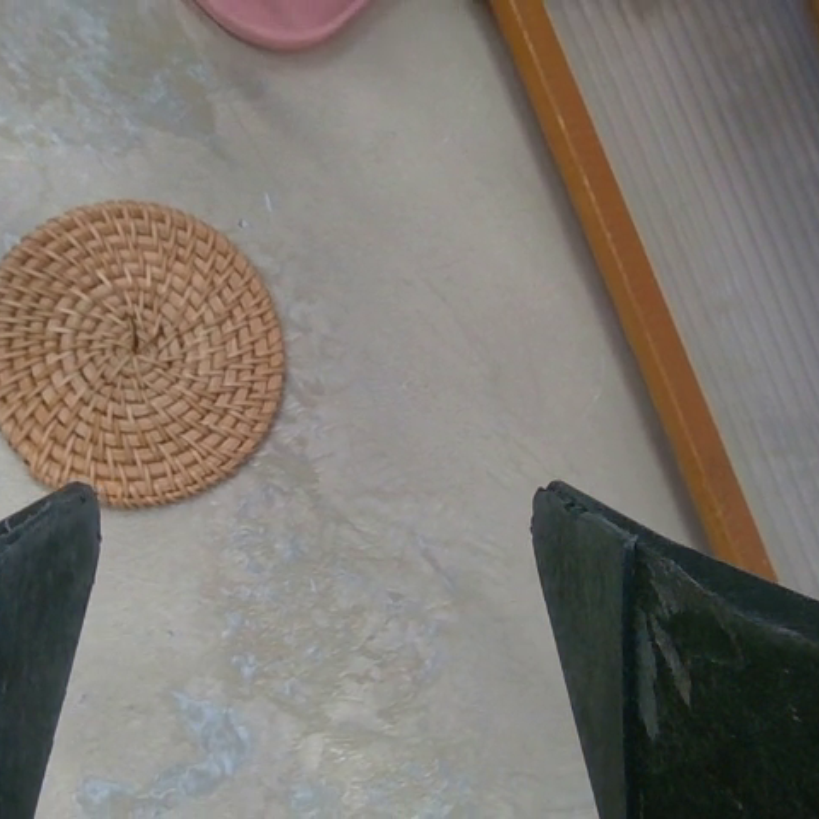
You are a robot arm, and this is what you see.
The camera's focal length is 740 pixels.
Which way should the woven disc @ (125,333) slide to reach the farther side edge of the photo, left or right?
Right

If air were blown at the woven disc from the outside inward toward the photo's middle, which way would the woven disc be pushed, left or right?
Right

